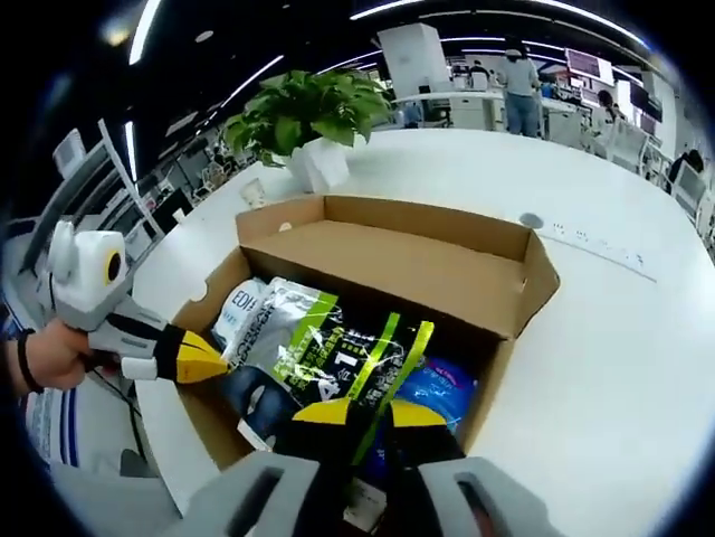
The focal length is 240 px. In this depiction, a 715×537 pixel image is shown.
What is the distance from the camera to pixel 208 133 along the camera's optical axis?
3841mm

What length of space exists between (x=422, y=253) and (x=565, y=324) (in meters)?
0.168

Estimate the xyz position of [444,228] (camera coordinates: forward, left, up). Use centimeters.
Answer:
(25.7, -8.8, 7.0)

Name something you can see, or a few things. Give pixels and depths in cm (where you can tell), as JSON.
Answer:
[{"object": "potted plant", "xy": [304, 116], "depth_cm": 35.7}, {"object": "bench", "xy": [626, 336]}]

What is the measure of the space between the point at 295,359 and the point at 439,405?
0.099 meters

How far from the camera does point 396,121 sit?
2905mm

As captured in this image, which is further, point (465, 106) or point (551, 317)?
point (465, 106)

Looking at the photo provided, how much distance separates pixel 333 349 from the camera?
0.148m

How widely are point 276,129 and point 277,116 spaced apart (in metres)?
0.062

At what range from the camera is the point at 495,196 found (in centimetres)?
33.7

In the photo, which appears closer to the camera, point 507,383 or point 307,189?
point 507,383

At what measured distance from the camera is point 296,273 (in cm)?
20.3

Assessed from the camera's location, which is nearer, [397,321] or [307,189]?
[397,321]

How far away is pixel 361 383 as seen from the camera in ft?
0.414

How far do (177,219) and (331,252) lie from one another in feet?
4.342

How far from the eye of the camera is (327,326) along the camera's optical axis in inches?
6.34

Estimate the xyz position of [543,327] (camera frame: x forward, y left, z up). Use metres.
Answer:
(0.180, -0.170, -0.037)

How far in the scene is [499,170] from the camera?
39.9 centimetres
